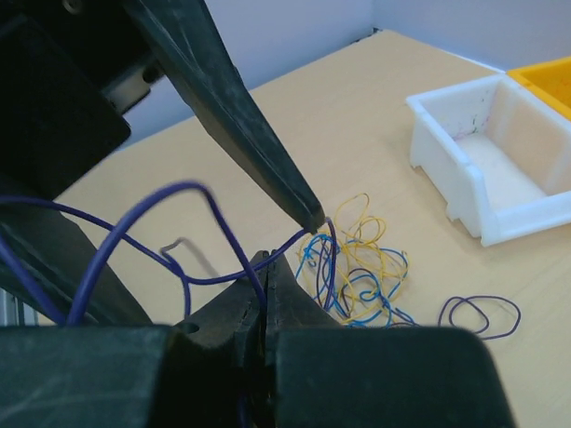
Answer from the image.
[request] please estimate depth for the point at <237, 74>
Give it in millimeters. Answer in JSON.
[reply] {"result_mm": 89}
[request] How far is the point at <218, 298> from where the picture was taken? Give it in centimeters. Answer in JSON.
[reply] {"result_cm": 9.6}
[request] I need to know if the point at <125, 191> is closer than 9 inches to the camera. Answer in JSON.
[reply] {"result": false}
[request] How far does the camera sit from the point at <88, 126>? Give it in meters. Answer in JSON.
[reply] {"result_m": 0.123}
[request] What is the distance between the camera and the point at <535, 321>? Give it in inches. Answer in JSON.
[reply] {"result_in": 12.1}
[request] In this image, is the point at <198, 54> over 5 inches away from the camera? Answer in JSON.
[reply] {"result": false}
